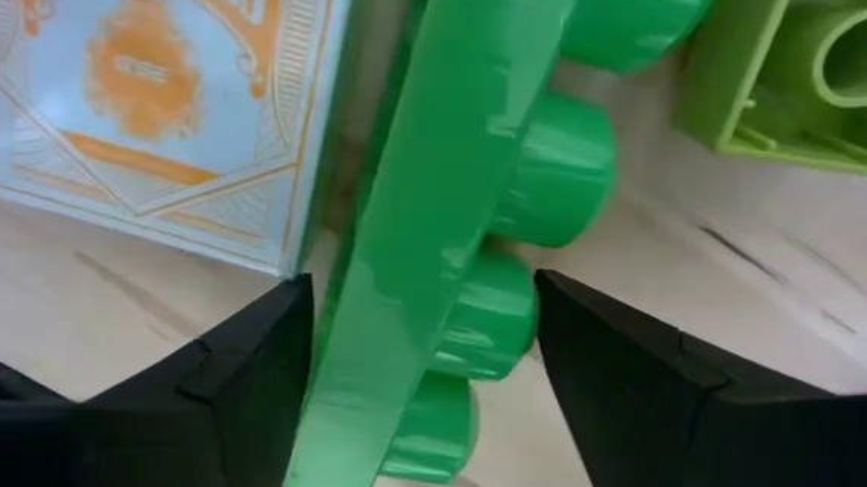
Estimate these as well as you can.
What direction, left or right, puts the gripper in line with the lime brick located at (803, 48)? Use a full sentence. The lime brick located at (803, 48) is positioned to the gripper's right.
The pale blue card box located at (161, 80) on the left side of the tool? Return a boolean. true
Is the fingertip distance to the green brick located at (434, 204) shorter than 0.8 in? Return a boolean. false
